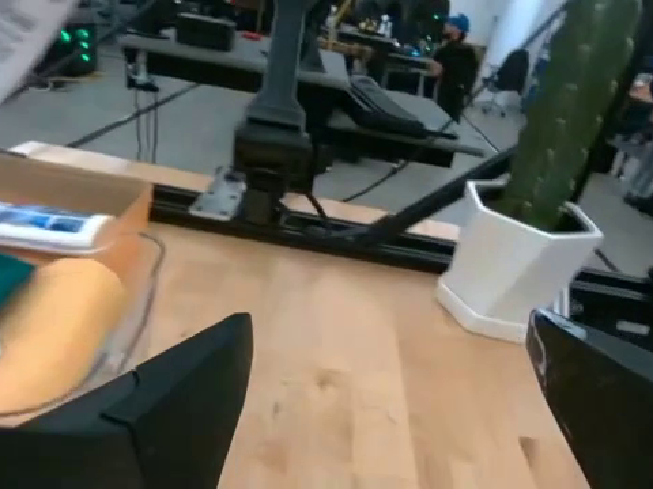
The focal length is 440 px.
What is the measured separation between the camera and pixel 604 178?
4.742m

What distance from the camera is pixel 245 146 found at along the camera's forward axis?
516mm

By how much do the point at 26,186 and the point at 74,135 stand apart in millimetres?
2829

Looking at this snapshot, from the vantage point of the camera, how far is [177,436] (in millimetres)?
71

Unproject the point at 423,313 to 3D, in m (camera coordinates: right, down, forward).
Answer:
(0.109, 0.077, 0.486)

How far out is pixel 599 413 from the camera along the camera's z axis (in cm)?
7.8

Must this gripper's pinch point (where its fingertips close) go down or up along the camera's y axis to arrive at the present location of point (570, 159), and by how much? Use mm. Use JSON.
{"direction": "up", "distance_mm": 100}

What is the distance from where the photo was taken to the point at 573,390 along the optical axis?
0.282 feet

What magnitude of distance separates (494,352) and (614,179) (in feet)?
17.560

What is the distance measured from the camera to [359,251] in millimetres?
562

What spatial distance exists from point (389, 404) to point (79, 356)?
0.231 metres

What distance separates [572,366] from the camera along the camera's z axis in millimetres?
86

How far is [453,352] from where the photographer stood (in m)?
0.435

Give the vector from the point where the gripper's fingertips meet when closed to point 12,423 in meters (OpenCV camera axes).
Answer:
(-0.163, 0.064, 0.103)

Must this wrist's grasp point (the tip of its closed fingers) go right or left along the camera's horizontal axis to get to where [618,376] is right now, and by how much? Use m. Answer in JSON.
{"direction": "right", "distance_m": 0.035}

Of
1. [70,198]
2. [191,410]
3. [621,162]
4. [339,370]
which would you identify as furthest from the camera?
[621,162]

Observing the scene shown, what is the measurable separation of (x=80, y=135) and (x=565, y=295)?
3.181m

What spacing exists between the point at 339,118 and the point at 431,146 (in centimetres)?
21.1

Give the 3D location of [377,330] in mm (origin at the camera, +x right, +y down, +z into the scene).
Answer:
(52, 88, 444)

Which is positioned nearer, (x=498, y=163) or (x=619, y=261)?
(x=498, y=163)

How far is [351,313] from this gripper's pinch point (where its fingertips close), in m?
0.357

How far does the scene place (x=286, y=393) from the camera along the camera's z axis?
353mm

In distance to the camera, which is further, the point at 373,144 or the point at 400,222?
the point at 373,144

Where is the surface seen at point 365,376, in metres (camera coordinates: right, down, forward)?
(0.034, 0.117, 0.384)

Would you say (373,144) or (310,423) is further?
(373,144)

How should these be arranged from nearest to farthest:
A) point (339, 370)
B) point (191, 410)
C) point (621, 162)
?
point (191, 410) → point (339, 370) → point (621, 162)

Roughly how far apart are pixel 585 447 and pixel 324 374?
0.309 metres
